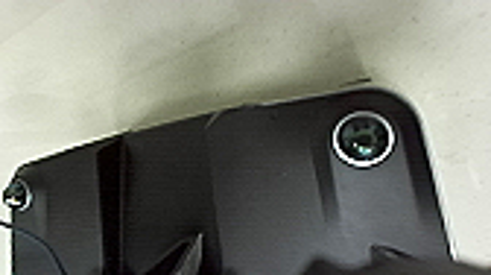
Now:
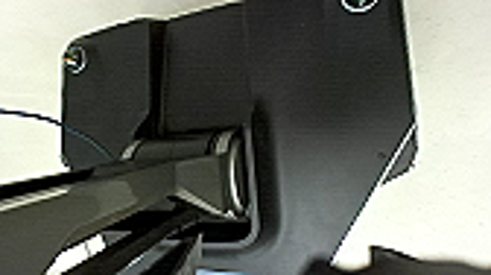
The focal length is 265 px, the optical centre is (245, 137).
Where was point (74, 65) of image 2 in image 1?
[18, 205]
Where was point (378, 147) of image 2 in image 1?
out of view
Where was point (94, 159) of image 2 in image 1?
out of view
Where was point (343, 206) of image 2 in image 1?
out of view
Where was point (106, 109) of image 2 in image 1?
[56, 262]
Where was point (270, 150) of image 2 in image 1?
out of view
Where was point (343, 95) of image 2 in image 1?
out of view
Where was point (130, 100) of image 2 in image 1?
[80, 254]
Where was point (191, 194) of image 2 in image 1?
out of view
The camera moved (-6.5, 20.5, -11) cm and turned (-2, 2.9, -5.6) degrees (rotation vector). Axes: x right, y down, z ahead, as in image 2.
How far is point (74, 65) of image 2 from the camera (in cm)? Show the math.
Match in image 1: (18, 205)
Lens distortion: small
With the camera's turn undone = (18, 205) rotated by (2, -2.9, 5.6) degrees = (-10, 174)
Parallax in y = 174 − 65 = 109 px
Pixels from centre = 174 − 137 = 37 px
Depth = (focal length × move down − pixels from centre × move ahead) ÷ parallax = (265 × 20.5 − 37 × (-11)) ÷ 109 = (5432.5 − (-407)) ÷ 109 = 5839.5 ÷ 109 = 53.6 cm
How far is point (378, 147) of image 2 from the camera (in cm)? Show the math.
Match in image 1: out of view, so can't triangulate
Estimated depth ≈ 36.2 cm
